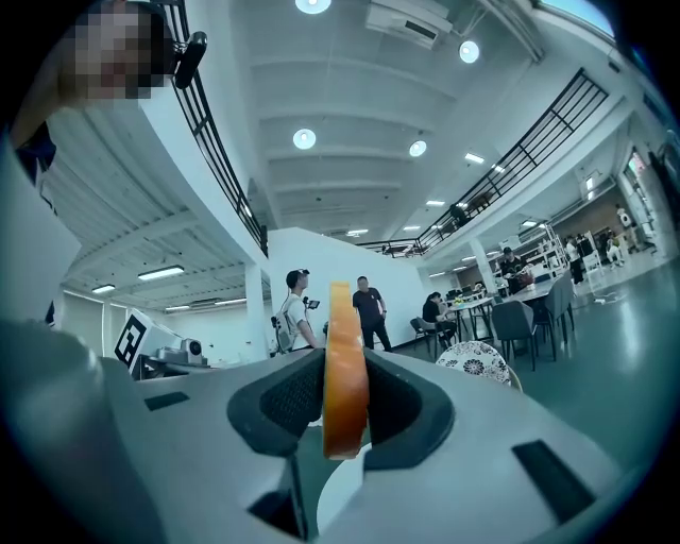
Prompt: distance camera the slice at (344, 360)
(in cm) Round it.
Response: I'd say 9 centimeters.

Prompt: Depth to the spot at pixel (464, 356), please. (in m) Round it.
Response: It's roughly 0.63 meters from the lens.

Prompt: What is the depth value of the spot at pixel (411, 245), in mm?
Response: 5868 millimeters, roughly.

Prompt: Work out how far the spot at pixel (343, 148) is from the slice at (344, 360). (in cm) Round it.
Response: About 513 centimeters, straight-line.

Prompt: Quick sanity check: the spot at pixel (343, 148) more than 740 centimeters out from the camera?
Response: no

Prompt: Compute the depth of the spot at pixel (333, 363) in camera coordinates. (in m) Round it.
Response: It's roughly 0.09 meters from the lens.

